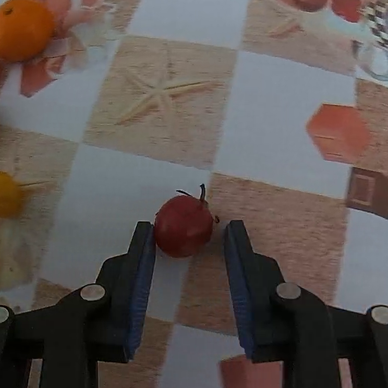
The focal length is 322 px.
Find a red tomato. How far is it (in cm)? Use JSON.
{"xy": [183, 224], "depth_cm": 11.1}
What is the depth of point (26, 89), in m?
0.160
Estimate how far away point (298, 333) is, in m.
0.061
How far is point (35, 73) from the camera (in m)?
0.164
